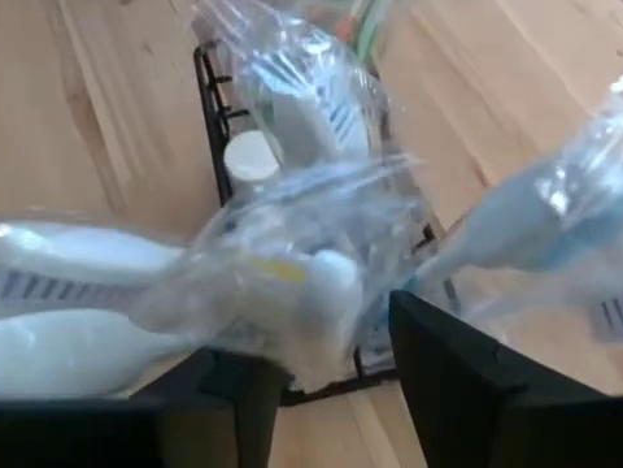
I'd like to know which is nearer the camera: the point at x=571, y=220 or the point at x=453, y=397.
the point at x=453, y=397
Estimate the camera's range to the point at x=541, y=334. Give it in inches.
around 9.4 inches
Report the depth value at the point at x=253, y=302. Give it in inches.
around 3.6 inches
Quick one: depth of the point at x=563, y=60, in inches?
around 12.1 inches
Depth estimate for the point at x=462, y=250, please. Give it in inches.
around 4.3 inches
